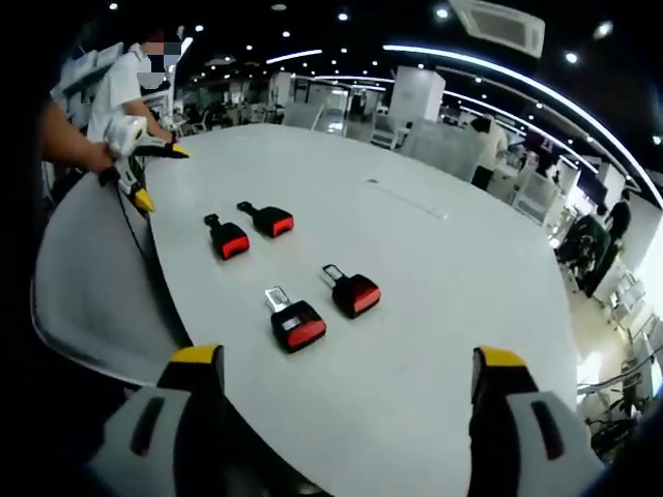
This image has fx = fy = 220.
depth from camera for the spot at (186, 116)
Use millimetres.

Approximately 3771 mm

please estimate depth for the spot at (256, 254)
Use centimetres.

Approximately 32.7 cm

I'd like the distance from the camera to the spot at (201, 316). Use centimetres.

Approximately 22.5 cm

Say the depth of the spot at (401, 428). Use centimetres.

Approximately 16.0 cm

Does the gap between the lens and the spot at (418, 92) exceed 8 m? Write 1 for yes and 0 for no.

0

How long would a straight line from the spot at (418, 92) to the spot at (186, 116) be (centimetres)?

Approximately 569.3 cm

